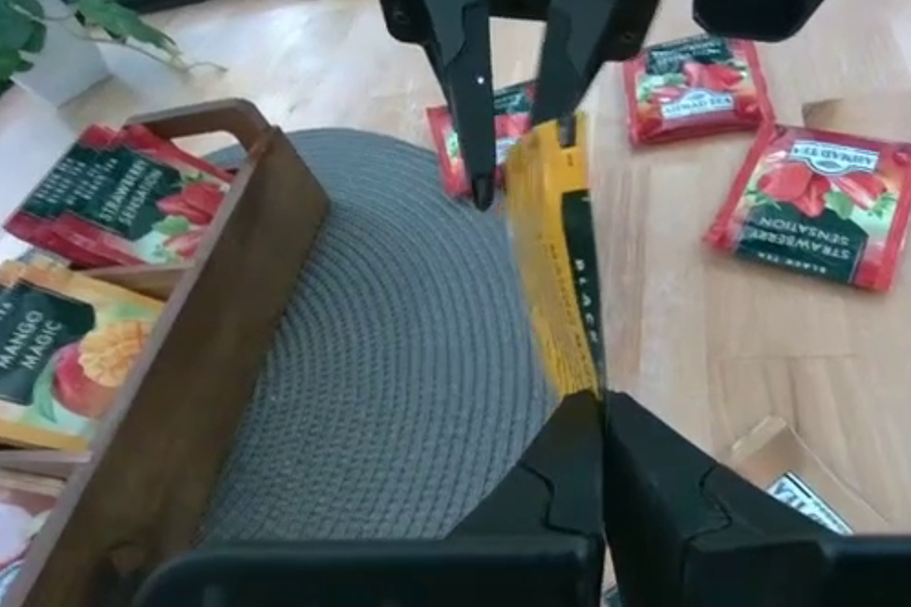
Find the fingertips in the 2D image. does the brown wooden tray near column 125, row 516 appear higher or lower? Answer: lower
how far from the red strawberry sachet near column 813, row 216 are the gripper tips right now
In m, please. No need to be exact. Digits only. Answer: 0.16
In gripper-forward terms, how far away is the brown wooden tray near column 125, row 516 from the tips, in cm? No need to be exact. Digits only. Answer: 6
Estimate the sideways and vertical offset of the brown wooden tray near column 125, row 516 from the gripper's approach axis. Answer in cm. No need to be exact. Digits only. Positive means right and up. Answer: -14, -8
